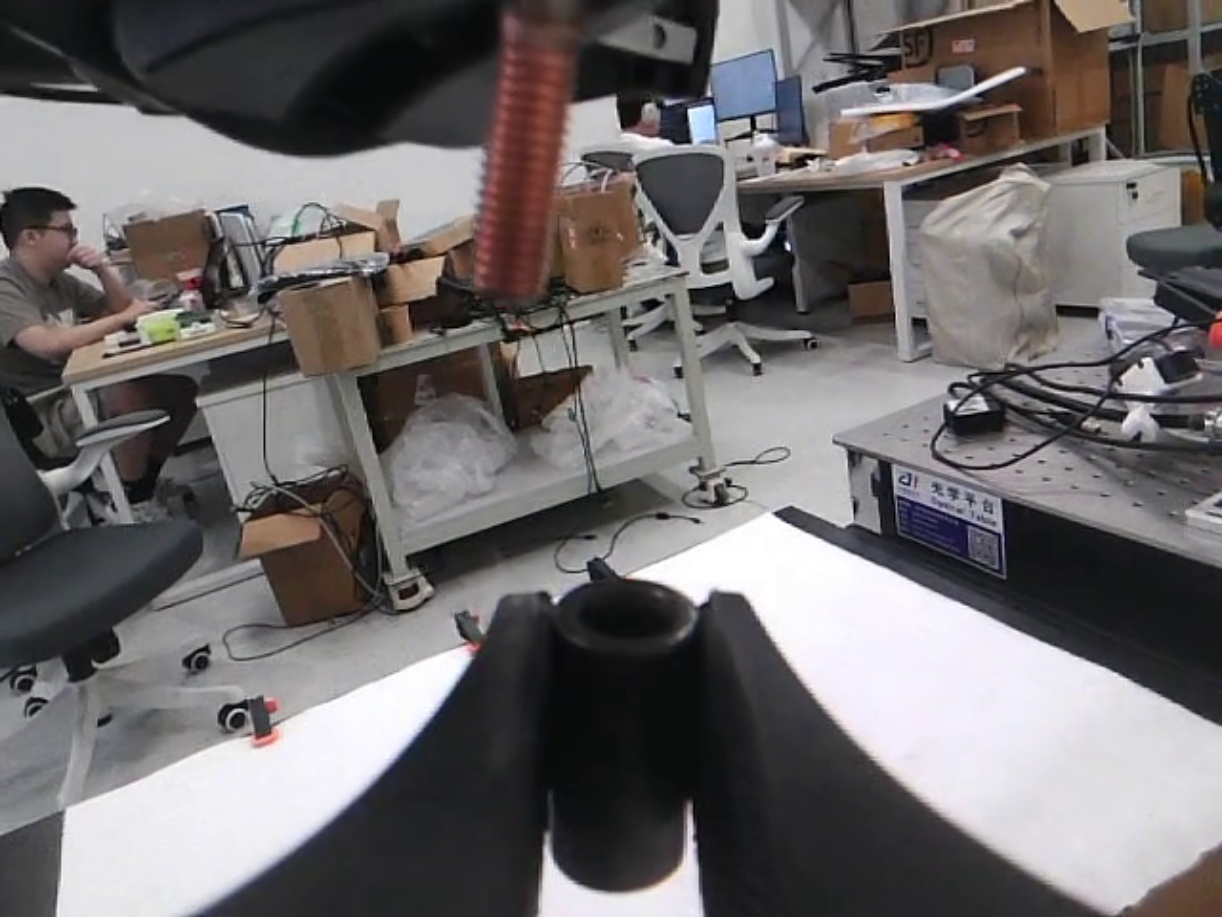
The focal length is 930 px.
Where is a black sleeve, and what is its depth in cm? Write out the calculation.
Location: (615, 755)
Endpoints: (556, 731), (693, 737)
Apparent size = √((693 − 556)² + (737 − 731)²) = 137 px
True size ≈ 1.6 cm
Depth = focal length × true size ÷ apparent size = 930 × 1.6 ÷ 137 = 10.9 cm
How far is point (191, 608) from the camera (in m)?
2.637
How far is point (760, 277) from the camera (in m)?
3.970
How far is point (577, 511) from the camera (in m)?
2.770
